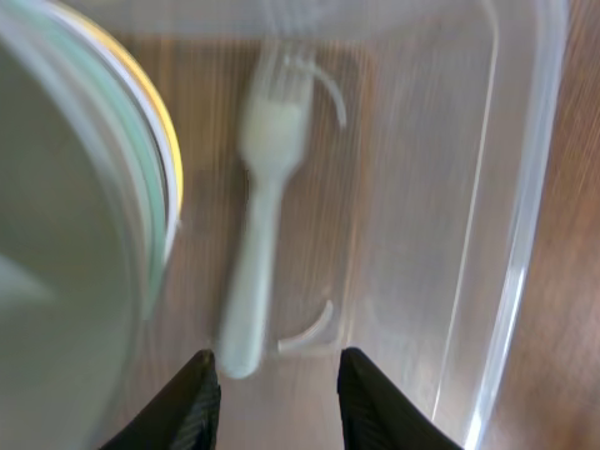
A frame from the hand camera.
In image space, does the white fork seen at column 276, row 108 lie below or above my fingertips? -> above
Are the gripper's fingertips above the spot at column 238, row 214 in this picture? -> no
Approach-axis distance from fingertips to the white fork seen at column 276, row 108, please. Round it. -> about 4 inches
